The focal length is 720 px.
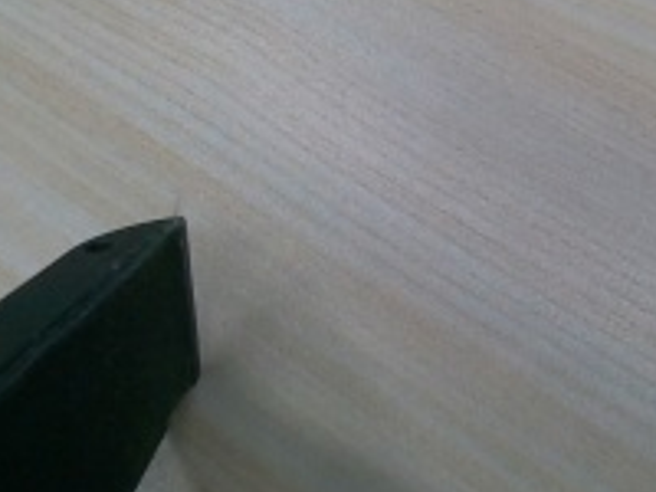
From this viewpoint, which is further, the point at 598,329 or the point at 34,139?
the point at 34,139

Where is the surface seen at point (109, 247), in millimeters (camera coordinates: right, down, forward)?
(-21, 0, 78)

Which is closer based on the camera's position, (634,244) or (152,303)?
(152,303)

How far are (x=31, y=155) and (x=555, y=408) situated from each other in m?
0.09

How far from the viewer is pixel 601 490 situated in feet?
0.29

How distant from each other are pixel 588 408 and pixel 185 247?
5.5 cm

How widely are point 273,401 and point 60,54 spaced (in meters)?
0.07

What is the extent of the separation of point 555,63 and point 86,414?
0.09 meters

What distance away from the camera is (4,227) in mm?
120

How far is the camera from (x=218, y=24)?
0.13 metres

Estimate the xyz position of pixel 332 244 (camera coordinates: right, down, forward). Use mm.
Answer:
(1, 0, 109)

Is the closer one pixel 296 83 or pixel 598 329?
pixel 598 329

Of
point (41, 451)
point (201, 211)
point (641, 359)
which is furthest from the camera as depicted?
point (201, 211)

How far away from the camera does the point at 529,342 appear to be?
0.10m

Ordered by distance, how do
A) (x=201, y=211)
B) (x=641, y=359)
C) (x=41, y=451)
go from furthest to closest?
(x=201, y=211), (x=641, y=359), (x=41, y=451)

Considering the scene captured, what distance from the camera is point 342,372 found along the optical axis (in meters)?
0.10

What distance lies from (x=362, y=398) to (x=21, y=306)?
0.05 metres

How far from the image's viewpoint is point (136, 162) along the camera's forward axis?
0.395ft

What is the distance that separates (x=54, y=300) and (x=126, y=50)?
7.4 cm

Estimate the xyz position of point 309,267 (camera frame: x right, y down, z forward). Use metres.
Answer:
(-0.002, 0.003, 0.108)

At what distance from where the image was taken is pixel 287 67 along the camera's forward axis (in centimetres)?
12.3

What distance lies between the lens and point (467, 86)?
11.6cm

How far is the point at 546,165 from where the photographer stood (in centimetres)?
10.7
